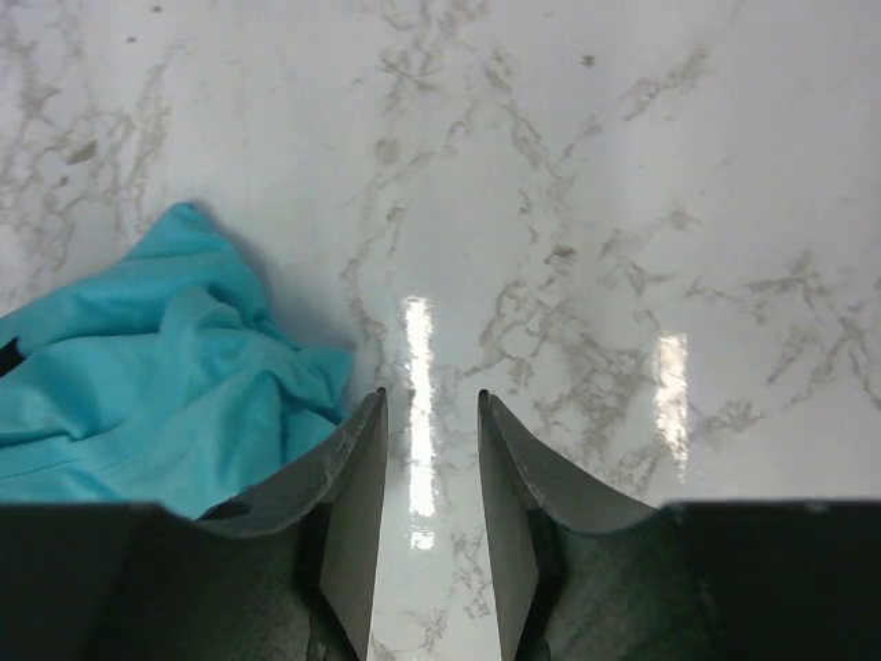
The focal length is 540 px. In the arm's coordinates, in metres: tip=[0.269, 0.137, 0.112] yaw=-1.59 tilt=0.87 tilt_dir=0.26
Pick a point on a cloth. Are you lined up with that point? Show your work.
Cloth: pixel (160, 389)
Spot straight below the gripper: (502, 369)
Error right in the image ≈ -0.147 m
Error up in the image ≈ -0.009 m
Image right, in the arm's axes = (cos(yaw), sin(yaw)) = (cos(-1.59), sin(-1.59)) = (-0.019, -1.000)
Image up, in the arm's axes = (-sin(yaw), cos(yaw)) = (1.000, -0.019)
Move = error right × image right + error up × image up = -0.147 × (-0.019, -1.000) + (-0.009) × (1.000, -0.019) = (-0.006, 0.147) m
Target = tip + move = (0.269, 0.137) + (-0.006, 0.147) = (0.263, 0.284) m
Distance to move = √((-0.006)² + 0.147²) = 0.147 m
Lined up (within 0.02 m)? 0.147 ≥ 0.02, so no
